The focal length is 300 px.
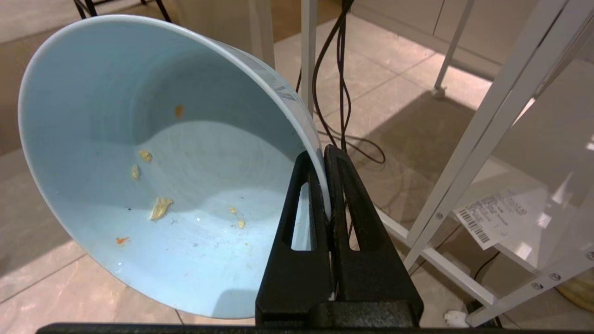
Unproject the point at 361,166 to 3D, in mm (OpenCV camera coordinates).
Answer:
(214, -8, 1004)

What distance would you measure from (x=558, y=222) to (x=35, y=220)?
132.1 centimetres

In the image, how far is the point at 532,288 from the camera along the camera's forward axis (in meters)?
0.48

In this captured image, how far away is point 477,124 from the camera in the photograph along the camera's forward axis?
1.321 ft

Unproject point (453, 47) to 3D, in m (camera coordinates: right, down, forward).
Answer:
(0.567, -0.444, 1.077)

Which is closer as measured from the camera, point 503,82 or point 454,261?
point 503,82

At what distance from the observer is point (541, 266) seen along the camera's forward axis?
1.549ft

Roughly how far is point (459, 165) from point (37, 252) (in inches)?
42.44

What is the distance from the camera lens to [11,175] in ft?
3.37

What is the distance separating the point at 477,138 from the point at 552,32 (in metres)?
0.15

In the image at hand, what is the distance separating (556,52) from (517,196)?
34.8 centimetres

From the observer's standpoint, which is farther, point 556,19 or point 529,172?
point 529,172

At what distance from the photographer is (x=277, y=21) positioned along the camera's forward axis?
173.3cm

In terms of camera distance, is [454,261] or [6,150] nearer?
[454,261]

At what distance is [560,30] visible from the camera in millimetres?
286

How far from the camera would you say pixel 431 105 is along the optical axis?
1193 millimetres

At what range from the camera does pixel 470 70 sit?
4.282 feet
